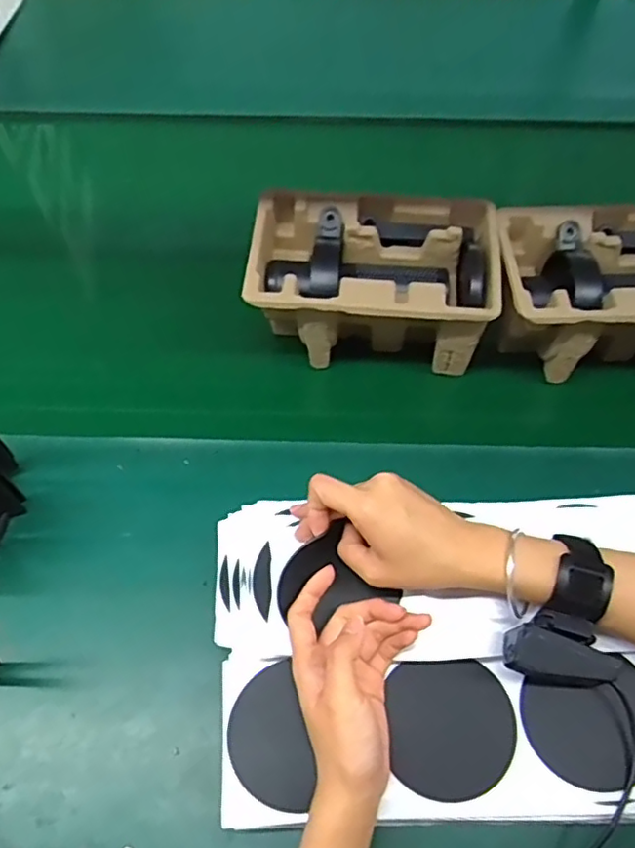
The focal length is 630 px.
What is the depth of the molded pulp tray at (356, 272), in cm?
60.8
